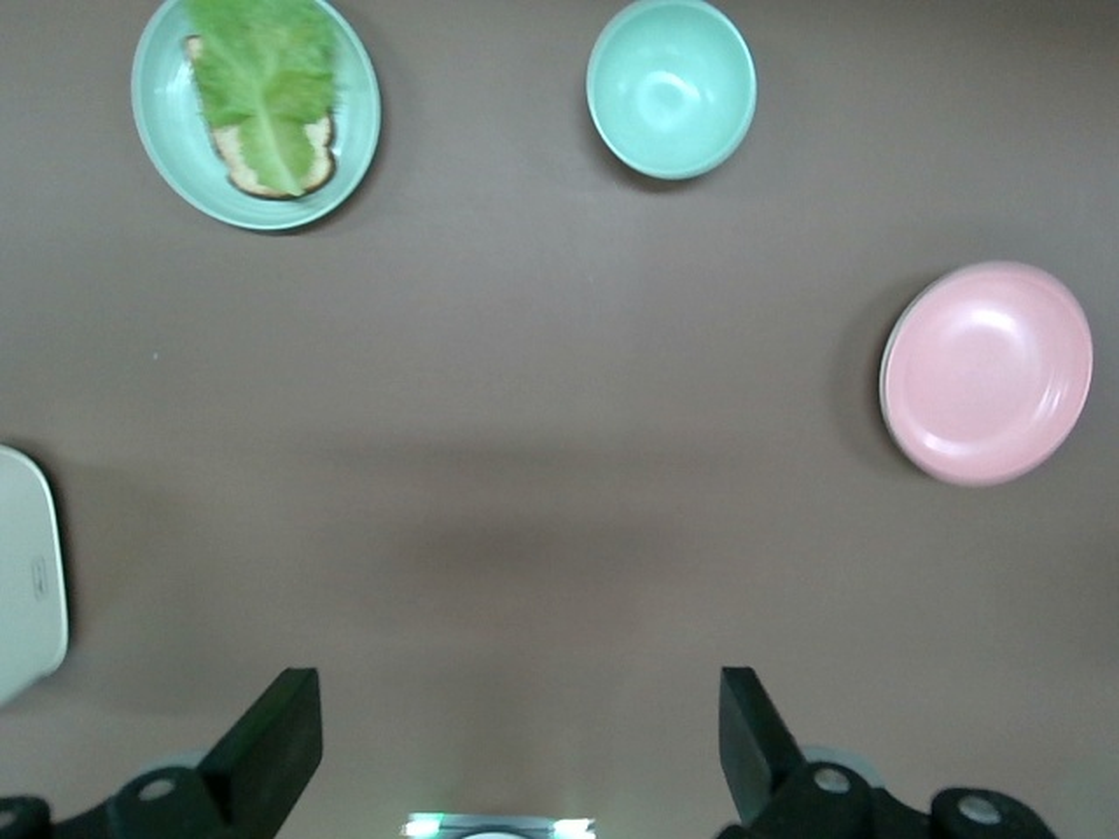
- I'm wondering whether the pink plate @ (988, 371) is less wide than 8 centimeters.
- nope
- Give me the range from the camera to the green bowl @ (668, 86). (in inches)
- 22.5 inches.
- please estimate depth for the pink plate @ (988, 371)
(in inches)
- Looks like 25.0 inches.
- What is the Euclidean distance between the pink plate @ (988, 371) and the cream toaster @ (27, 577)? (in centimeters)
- The distance is about 90.8 centimeters.
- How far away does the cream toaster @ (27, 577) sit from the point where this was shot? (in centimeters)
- 61.0 centimeters or so.
